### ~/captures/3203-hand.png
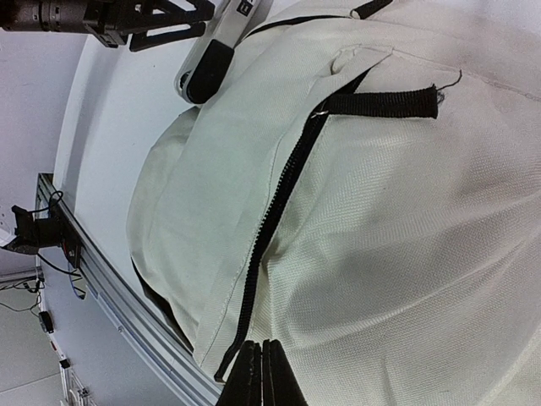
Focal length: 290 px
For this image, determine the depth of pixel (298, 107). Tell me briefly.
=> It's roughly 0.17 m from the lens.
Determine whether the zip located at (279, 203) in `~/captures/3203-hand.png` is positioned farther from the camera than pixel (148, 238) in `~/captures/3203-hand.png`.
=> no
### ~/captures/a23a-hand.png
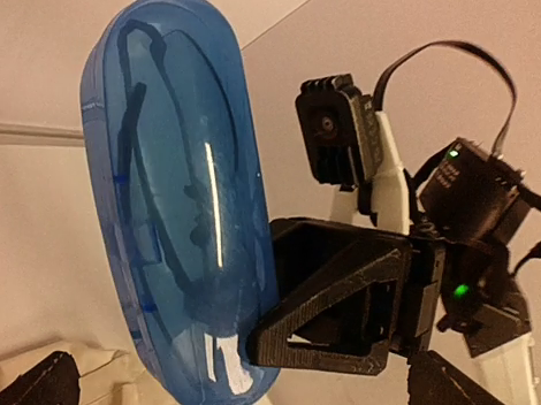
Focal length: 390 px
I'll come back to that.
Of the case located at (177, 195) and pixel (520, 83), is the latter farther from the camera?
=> yes
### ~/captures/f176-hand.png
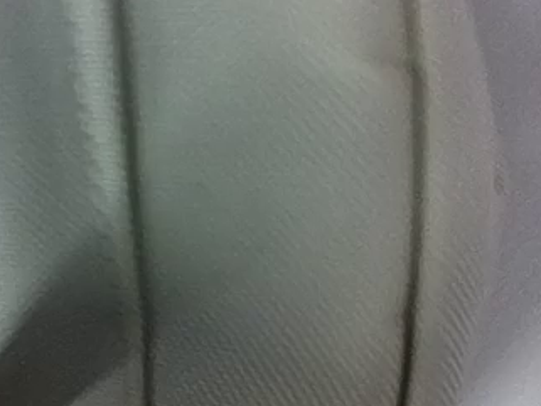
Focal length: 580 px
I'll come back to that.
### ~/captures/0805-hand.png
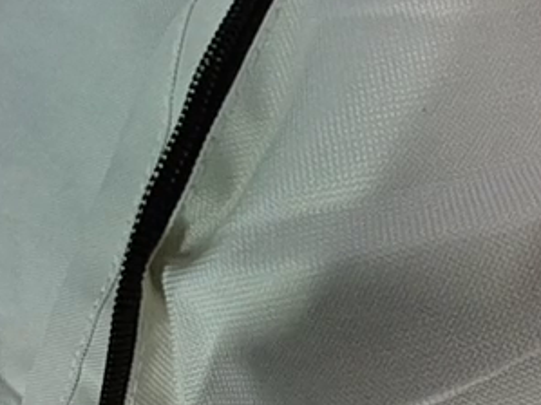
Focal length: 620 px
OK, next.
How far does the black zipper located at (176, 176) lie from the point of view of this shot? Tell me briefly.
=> That's 0.11 m.
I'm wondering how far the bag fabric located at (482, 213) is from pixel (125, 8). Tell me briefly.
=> My estimate is 0.12 m.
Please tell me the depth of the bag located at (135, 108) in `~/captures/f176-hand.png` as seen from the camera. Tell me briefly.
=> Its depth is about 0.09 m.
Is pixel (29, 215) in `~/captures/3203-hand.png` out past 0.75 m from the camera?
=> no
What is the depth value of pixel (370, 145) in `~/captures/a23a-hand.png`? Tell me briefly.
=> The depth is 0.19 m.
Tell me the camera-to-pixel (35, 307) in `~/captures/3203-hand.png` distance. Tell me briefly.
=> The depth is 0.74 m.
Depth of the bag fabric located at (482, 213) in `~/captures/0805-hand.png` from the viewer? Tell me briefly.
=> Approximately 0.09 m.
